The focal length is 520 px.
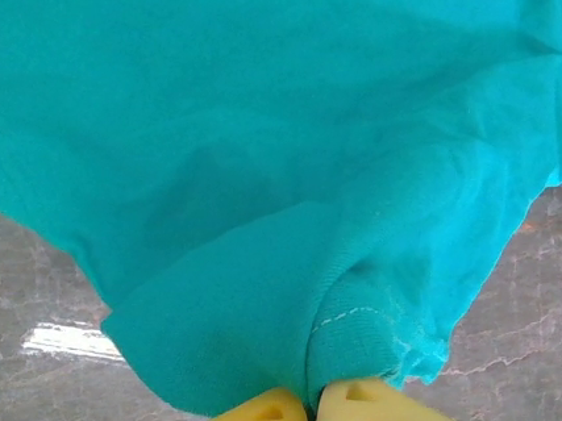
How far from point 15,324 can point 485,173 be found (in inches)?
9.41

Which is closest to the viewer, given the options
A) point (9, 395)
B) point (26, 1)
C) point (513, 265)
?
point (26, 1)

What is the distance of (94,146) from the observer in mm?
225

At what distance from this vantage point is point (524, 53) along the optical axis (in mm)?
273

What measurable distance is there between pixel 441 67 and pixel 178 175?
0.468ft

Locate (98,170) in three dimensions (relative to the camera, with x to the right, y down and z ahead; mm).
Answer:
(-78, -17, 225)

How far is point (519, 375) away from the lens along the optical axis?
0.319m

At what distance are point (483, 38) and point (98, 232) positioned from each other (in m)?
0.216

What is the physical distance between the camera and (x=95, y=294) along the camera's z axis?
250 mm

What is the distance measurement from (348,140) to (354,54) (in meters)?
0.043

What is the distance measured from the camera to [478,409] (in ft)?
1.035

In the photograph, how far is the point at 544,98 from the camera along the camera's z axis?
27.4 centimetres

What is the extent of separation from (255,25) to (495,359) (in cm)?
24.0

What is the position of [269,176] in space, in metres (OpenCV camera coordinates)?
(-0.005, -0.015, 0.233)

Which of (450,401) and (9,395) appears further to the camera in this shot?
(450,401)

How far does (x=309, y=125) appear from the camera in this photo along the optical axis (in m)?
0.244

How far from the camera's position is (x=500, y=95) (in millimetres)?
265

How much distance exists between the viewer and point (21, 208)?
22.5 cm

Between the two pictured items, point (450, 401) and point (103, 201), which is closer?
point (103, 201)

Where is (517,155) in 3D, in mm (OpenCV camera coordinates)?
(128, -29, 272)

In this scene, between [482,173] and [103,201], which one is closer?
[103,201]

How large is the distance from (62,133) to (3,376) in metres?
0.119

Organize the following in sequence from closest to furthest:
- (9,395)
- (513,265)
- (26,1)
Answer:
(26,1)
(9,395)
(513,265)
